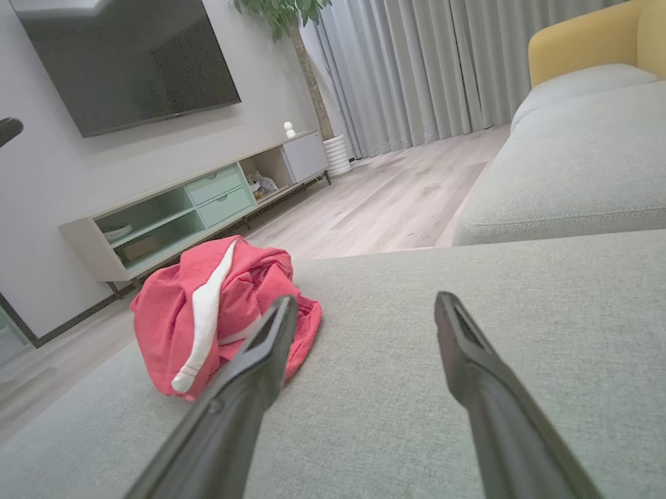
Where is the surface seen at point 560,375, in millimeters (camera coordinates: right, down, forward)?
(136, 76, 187)

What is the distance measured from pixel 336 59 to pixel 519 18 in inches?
70.81

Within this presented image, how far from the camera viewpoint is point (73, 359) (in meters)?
1.554

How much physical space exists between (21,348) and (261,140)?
7.209 feet

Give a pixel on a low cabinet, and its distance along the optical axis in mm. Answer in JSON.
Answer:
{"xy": [193, 207], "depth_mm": 2173}

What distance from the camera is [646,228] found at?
16.47 inches

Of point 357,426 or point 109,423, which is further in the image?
point 109,423

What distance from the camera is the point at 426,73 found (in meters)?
3.400

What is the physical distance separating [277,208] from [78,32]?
5.327ft

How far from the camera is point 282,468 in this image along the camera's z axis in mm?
208

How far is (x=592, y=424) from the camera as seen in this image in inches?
6.11

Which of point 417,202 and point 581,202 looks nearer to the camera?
point 581,202

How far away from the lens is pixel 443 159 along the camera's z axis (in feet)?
8.723

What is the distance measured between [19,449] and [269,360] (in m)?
0.474

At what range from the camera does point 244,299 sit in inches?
12.46

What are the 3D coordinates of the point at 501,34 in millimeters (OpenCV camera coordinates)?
(1463, -1865, 2949)

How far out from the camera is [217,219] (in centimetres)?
230.0

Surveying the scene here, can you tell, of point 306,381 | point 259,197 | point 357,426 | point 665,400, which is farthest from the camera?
point 259,197

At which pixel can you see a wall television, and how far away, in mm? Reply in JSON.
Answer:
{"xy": [125, 62], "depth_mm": 2152}
